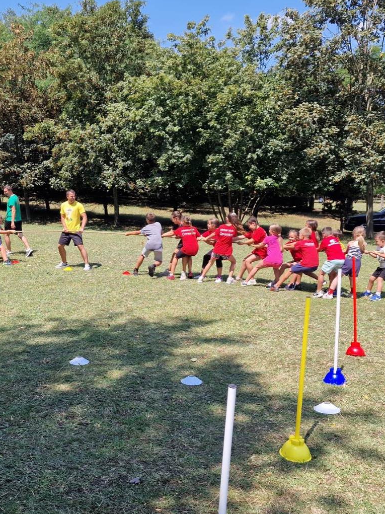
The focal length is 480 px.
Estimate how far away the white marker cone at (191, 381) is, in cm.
487.9
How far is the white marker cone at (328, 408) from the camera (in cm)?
429.3
